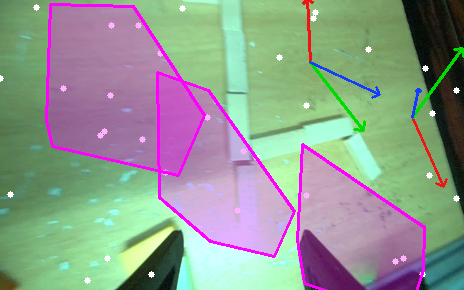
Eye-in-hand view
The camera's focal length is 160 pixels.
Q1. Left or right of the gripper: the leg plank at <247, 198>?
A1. Right

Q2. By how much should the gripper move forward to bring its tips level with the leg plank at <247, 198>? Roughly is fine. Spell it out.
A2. Four inches

